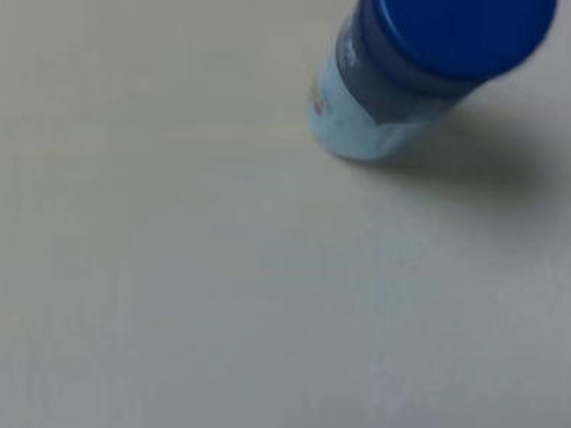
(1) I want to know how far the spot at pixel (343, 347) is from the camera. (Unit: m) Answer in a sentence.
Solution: Measured from the camera, the spot at pixel (343, 347) is 0.401 m away.
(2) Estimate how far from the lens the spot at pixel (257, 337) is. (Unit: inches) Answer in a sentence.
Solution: The spot at pixel (257, 337) has a depth from the camera of 15.7 in.
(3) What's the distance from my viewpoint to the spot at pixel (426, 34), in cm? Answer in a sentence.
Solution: Seen from the camera, the spot at pixel (426, 34) lies at a depth of 23.3 cm.
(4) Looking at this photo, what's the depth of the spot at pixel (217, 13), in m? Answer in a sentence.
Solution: From the lens, the spot at pixel (217, 13) is about 0.404 m away.
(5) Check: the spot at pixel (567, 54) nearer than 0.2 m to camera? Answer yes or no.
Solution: No.
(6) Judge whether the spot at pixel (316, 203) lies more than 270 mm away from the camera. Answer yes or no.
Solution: Yes.
